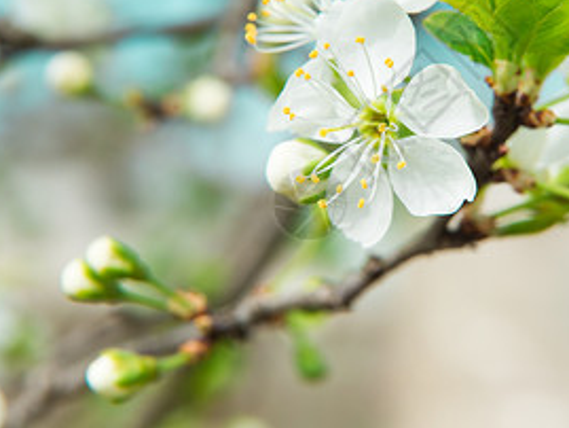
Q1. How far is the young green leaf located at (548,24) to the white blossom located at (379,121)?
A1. 24 millimeters.

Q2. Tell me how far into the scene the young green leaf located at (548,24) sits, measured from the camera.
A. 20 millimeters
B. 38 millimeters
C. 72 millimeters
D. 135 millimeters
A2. D

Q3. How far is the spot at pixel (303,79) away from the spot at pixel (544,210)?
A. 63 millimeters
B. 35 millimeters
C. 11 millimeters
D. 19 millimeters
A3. B

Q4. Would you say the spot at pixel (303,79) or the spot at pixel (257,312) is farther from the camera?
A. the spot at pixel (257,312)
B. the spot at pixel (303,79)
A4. A

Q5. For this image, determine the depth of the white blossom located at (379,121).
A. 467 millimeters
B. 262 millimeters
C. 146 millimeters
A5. C

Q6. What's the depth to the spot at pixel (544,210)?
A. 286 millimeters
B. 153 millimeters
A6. B

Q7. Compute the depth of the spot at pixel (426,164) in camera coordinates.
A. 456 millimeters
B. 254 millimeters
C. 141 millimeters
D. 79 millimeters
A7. C

